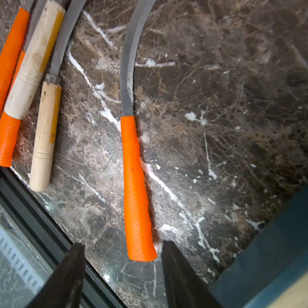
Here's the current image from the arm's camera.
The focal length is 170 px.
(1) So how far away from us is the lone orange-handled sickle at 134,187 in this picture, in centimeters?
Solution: About 18.1 centimeters from the camera.
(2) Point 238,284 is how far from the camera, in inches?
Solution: The depth is 5.6 inches.
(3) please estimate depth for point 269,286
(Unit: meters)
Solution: Its depth is about 0.114 meters.
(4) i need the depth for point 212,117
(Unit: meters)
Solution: Its depth is about 0.174 meters.
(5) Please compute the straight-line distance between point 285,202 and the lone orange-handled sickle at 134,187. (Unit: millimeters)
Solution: Around 134 millimeters.
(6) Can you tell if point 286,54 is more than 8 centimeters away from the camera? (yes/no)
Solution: yes
